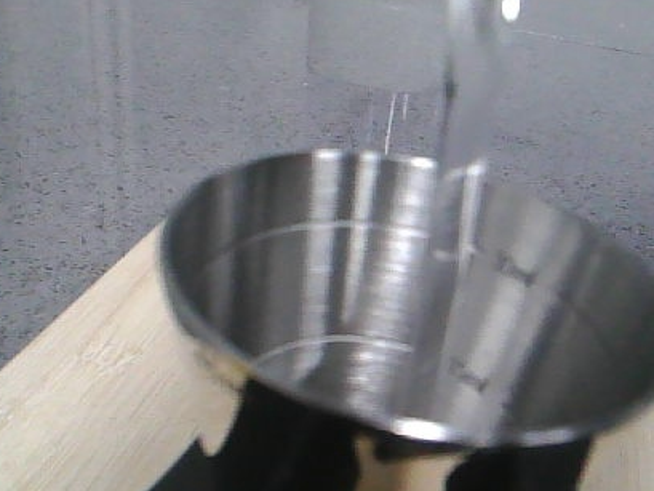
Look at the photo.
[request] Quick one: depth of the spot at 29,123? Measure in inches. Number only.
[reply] 18.3
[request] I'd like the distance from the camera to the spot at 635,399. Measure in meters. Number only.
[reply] 0.064
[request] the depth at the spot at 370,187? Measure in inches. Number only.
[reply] 3.6
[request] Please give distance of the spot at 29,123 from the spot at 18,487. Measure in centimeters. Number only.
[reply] 28.7
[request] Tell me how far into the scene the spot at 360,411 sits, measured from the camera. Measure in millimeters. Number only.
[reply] 54
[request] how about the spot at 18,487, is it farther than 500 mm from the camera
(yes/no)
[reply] no
